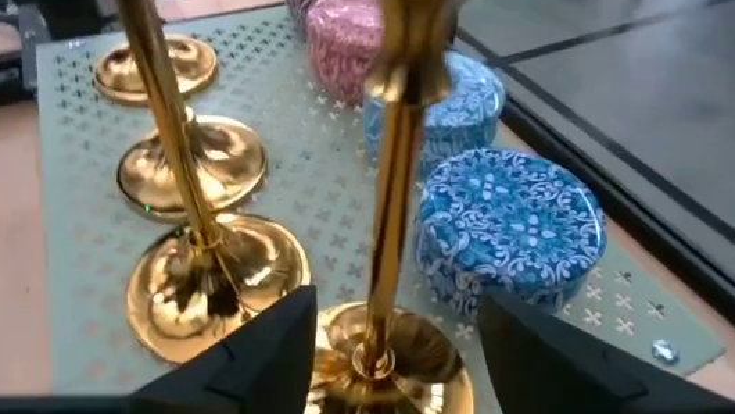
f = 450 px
gripper lateral delta to the rack at column 58, row 79 (centimeters; count right as positive): -18.1
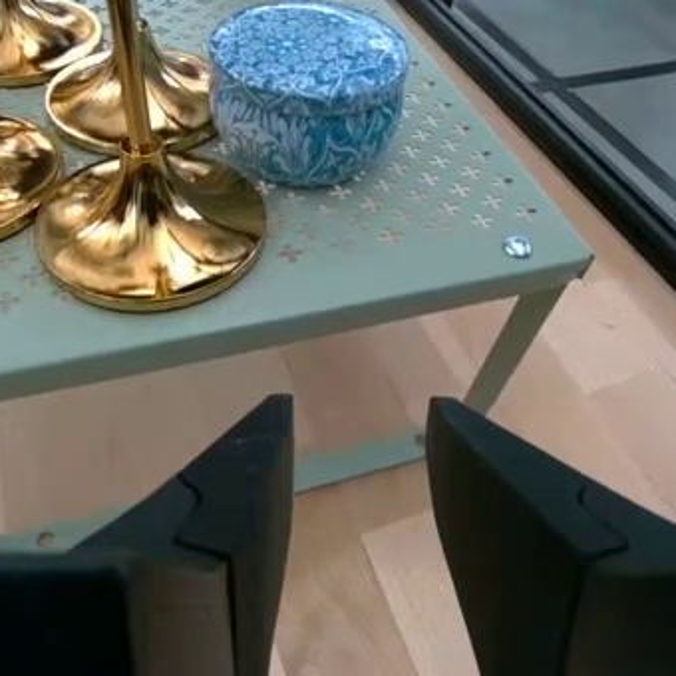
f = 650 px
gripper lateral delta to the blue patterned candle tin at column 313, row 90 (centimeters; count right as positive): -0.9
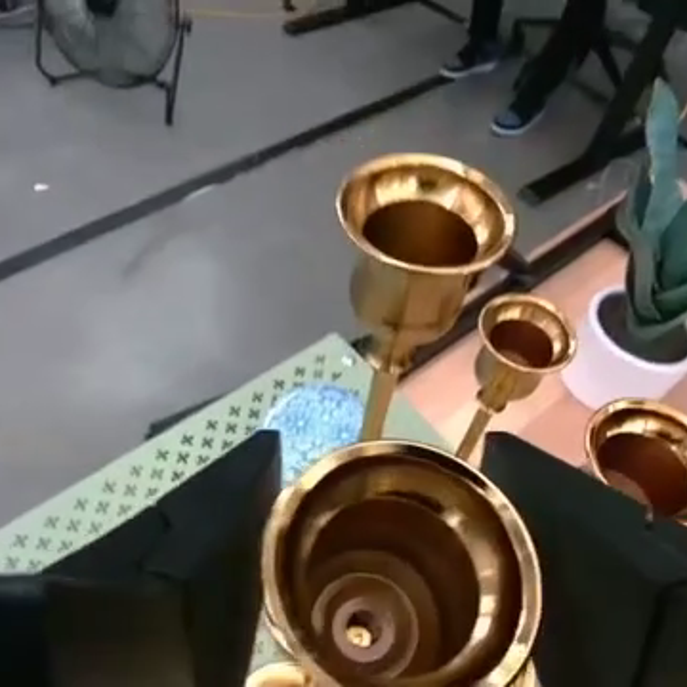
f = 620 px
gripper lateral delta to the potted plant at column 670, row 249 (centimeters; use signs: + is right): 24.8
